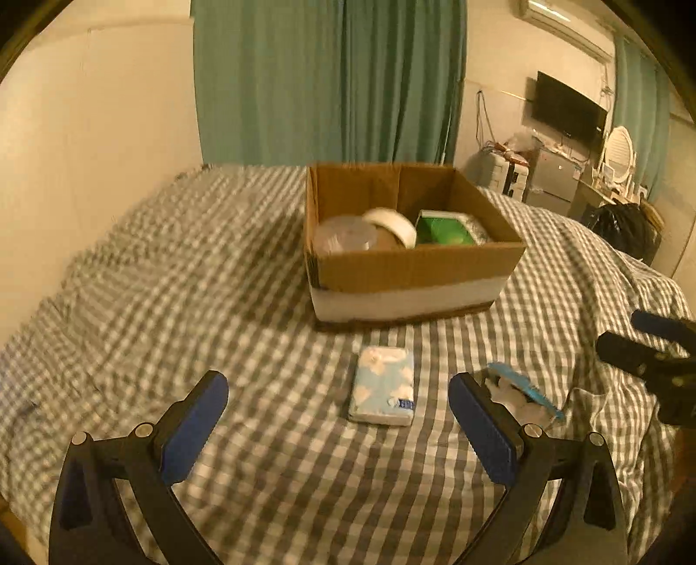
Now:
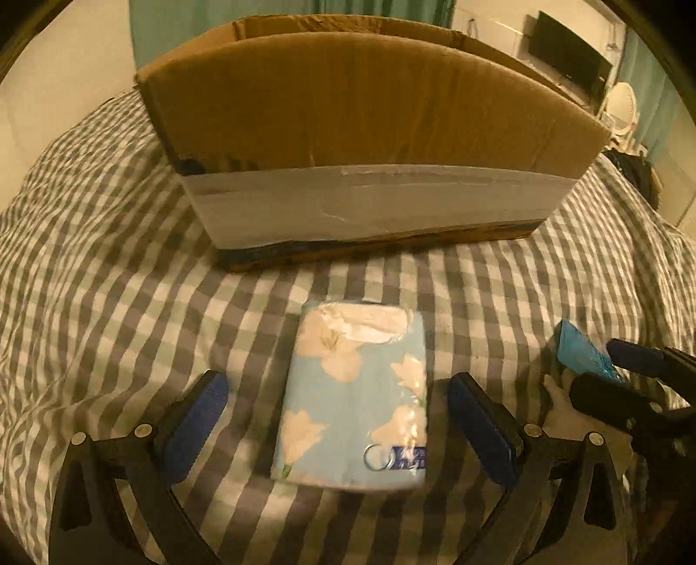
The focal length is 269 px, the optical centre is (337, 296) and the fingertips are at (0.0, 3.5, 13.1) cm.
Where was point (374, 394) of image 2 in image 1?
[391, 379]
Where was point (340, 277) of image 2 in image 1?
[376, 337]
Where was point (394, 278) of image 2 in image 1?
[402, 337]
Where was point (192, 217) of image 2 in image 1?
[297, 300]
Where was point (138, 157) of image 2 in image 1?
[245, 251]
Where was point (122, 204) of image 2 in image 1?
[245, 284]
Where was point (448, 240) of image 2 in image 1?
[432, 318]
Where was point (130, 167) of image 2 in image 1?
[242, 258]
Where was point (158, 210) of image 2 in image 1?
[274, 293]
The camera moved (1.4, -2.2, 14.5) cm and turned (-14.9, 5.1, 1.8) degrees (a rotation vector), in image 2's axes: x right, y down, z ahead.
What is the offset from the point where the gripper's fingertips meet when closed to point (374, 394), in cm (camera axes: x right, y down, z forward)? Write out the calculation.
Same point in image 1: (391, 379)
Lens distortion: small
With the camera's turn undone = (391, 379) rotated by (14.9, -5.1, -1.8) degrees = (366, 305)
Parallax in y = 305 - 394 = -89 px
Pixels from centre = 305 - 296 = 9 px
Depth = (focal length * move down - pixels from centre * move ahead) / parallax = (269 * (-2.2) - 9 * 14.5) / (-89) = (-591.8 - 130.5) / (-89) = -722.3 / (-89) = 8.1 cm
Right of the camera: about 1.2 cm
Down from the camera: about 3.1 cm
Offset = (right, down, depth) - fingertips = (1.2, 3.1, 8.1) - (0.0, 3.5, 13.1) = (1.2, -0.4, -5.0) cm
Would the fingertips close on that exact spot? maybe
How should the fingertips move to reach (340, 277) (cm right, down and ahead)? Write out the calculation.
Same point in image 1: (376, 337)
Lens distortion: small
With the camera's turn undone = (376, 337) rotated by (14.9, -5.1, -1.8) degrees = (352, 266)
Parallax in x = 352 - 340 = 12 px
Pixels from centre = 352 - 337 = 15 px
Depth = (focal length * move right - pixels from centre * move ahead) / parallax = (269 * 1.4 - 15 * 14.5) / 12 = (376.6 - 217.5) / 12 = 159.1 / 12 = 13.3 cm
Right of the camera = (x - centre x) * depth / focal length = (340 - 337) * 13.3 / 269 = 0.1 cm
Down from the camera = (y - centre y) * depth / focal length = (277 - 296) * 13.3 / 269 = -0.9 cm
Offset = (right, down, depth) - fingertips = (0.1, -0.9, 13.3) - (0.0, 3.5, 13.1) = (0.1, -4.4, 0.2) cm
Would the fingertips close on that exact spot? no
